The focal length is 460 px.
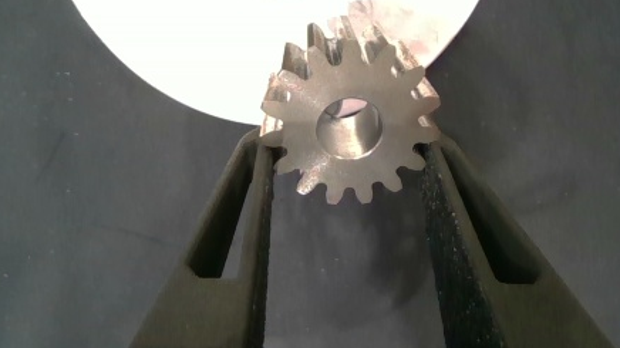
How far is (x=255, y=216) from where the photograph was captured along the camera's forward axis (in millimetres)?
90

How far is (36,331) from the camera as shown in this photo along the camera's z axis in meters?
0.209

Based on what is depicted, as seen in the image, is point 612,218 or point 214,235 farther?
point 612,218

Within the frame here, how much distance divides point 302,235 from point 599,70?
0.130m

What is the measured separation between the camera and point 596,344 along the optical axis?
6.8 centimetres

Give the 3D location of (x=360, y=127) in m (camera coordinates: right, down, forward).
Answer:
(0.014, -0.013, 0.128)

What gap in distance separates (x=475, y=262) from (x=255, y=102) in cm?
10.0

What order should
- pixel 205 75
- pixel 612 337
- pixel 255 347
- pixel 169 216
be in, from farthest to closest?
1. pixel 612 337
2. pixel 169 216
3. pixel 205 75
4. pixel 255 347

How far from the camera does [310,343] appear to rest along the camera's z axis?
220 millimetres

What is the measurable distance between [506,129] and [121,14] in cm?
14.5

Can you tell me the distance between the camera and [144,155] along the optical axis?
6.87 inches

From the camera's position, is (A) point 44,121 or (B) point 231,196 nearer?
(B) point 231,196

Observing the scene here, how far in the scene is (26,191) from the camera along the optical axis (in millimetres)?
179

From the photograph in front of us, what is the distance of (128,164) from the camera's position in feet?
0.577

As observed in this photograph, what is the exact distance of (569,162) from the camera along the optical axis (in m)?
0.185

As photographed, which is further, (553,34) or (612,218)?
(612,218)

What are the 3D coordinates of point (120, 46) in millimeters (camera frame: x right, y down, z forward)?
(-63, -43, 151)

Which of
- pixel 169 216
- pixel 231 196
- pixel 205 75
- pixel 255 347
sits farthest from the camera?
pixel 169 216

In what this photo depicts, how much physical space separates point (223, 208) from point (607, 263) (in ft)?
0.632

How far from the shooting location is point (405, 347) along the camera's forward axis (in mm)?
224

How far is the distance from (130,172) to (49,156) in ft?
0.100

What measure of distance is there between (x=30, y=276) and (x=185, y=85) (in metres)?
0.113

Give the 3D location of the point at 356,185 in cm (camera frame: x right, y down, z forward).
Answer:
(1.2, 0.3, 12.2)
